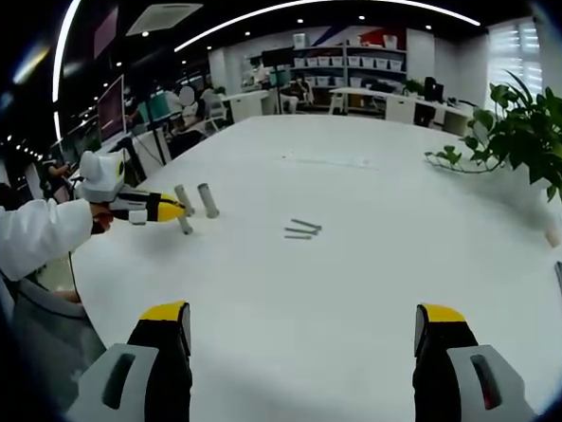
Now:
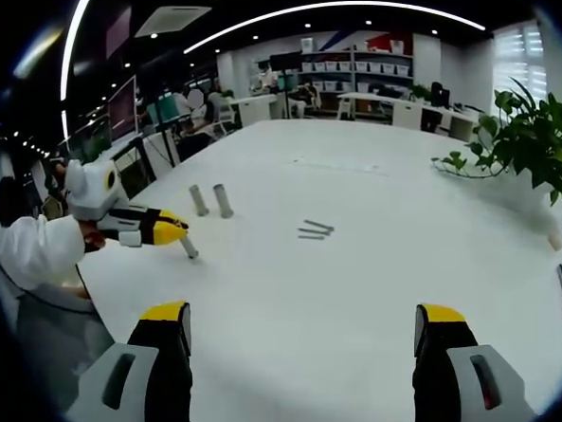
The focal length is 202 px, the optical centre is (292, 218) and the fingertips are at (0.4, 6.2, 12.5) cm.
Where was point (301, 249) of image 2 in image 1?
[290, 249]
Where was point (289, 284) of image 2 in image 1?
[277, 286]
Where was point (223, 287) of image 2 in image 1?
[211, 288]
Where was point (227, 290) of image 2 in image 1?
[216, 291]
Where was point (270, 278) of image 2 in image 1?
[257, 279]
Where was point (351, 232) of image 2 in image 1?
[342, 230]
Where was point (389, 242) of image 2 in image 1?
[382, 240]
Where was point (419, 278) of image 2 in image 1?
[414, 276]
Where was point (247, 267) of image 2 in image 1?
[235, 268]
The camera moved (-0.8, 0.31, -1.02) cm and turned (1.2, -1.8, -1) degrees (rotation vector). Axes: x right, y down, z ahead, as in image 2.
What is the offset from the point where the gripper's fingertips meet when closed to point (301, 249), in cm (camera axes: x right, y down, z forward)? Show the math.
In image 1: (290, 249)
Lens distortion: small
With the camera's turn undone = (290, 249) rotated by (-1.2, 1.8, 1) degrees = (296, 253)
Shift in x = 296 - 301 = -5 px, too small to triangulate
Estimated depth ≈ 29.6 cm
Right of the camera = (x - centre x) × depth / focal length = (301 - 292) × 29.6 / 202 = 1.3 cm
Down from the camera = (y - centre y) × depth / focal length = (249 - 218) × 29.6 / 202 = 4.5 cm
Offset = (right, down, depth) - fingertips = (1.3, 4.5, 29.6) - (0.4, 6.2, 12.5) = (0.9, -1.7, 17.1) cm
Between the fingers? no
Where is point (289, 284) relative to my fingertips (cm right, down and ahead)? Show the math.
In image 1: (277, 286)
Lens distortion: small
With the camera's turn undone = (277, 286) rotated by (-1.2, 1.8, 1) degrees = (282, 290)
Shift in x = 282 - 289 = -7 px, too small to triangulate
Estimated depth ≈ 24.9 cm
Right of the camera ≈ -0.4 cm
Down from the camera ≈ 8.5 cm
Offset = (right, down, depth) - fingertips = (-0.4, 8.5, 24.9) - (0.4, 6.2, 12.5) = (-0.8, 2.3, 12.4) cm
Between the fingers? no
